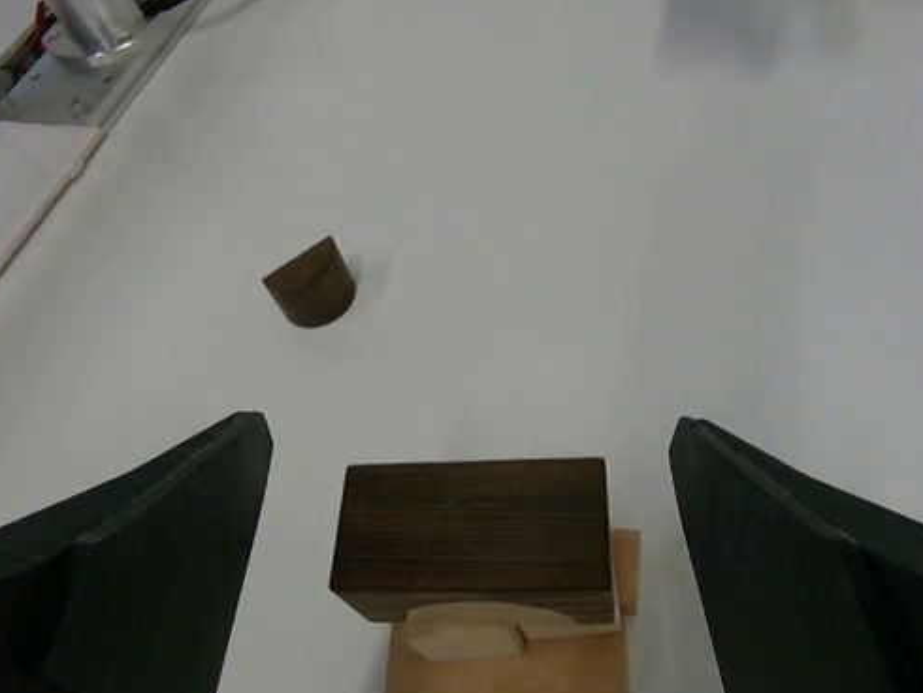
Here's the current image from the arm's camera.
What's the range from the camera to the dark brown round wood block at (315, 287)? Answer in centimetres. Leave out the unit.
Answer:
31.1
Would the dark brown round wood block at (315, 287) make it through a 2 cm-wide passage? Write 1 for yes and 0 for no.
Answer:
0
